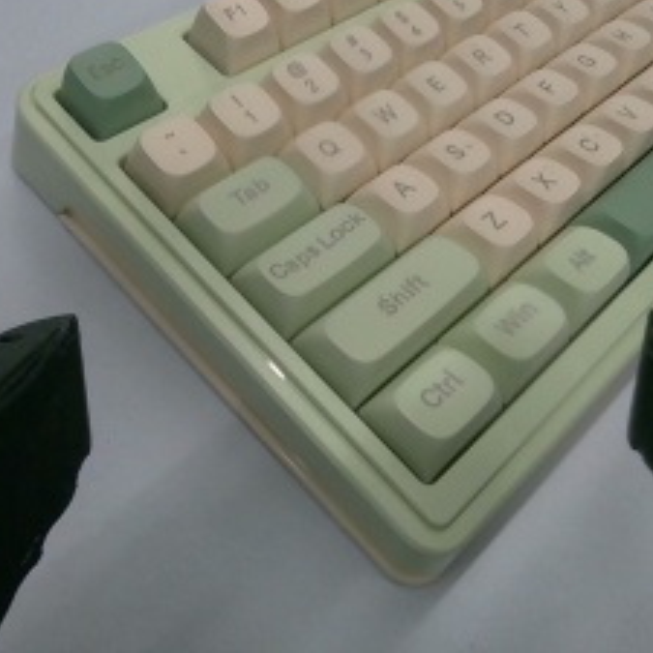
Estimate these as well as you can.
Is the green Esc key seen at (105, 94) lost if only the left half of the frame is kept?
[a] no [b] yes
a
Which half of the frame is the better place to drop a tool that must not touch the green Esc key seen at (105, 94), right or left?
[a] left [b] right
b
